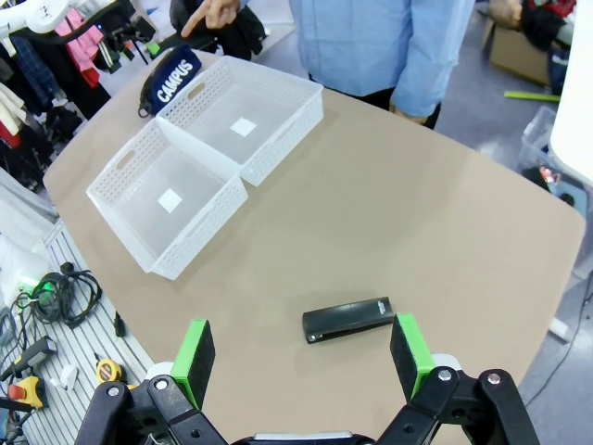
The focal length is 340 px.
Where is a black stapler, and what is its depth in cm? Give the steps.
Position in the image: (348, 318)
Edges: (303, 329), (391, 307)
Size in the image = sqrt((391 - 303)^2 + (329 - 307)^2) = 91 px
True size ≈ 11.4 cm
Depth = focal length * true size / size in the image = 340 * 11.4 / 91 = 42.6 cm
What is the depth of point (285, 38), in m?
2.421
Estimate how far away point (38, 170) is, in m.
2.047
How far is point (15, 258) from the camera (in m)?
0.691
